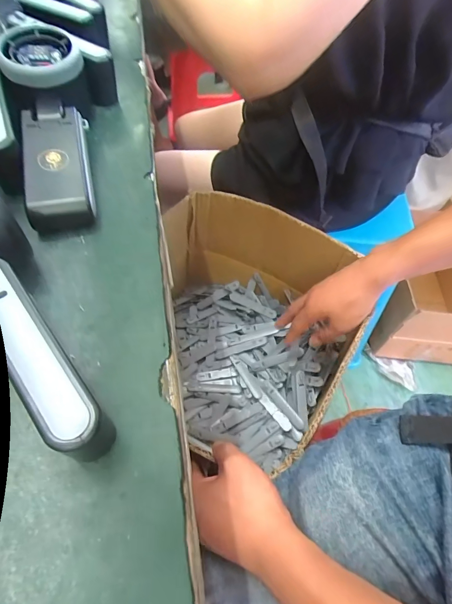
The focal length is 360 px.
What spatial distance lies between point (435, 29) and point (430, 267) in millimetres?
265

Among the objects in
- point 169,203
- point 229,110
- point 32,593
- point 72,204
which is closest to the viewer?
point 32,593

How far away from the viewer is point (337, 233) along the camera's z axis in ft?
2.19

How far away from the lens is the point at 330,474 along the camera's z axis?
304mm

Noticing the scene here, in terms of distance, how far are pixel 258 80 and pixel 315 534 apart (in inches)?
15.78

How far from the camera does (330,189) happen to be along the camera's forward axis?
537mm

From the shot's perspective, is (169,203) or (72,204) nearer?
(72,204)

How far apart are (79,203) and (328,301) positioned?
0.32m

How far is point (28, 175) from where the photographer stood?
23.1 cm

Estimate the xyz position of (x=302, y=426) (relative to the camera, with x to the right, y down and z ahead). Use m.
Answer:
(0.118, 0.192, 0.553)

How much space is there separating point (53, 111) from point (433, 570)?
437mm

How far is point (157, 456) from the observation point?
0.17m

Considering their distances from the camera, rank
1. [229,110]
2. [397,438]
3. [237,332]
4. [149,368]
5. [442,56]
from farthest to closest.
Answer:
[229,110]
[237,332]
[442,56]
[397,438]
[149,368]

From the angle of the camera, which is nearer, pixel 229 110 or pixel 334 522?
pixel 334 522

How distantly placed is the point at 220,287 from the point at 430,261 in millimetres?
394

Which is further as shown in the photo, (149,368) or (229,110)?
(229,110)

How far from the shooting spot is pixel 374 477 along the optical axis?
0.30 meters

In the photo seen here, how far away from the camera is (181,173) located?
2.117 ft

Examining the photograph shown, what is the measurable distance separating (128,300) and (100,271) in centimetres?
3.0

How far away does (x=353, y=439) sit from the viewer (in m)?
0.33

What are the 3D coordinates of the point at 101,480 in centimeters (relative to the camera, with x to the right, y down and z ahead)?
(-5.7, 8.1, 16.4)

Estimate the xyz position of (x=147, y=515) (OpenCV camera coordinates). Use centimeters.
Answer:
(-3.5, 9.4, 15.8)

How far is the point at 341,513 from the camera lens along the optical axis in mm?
292
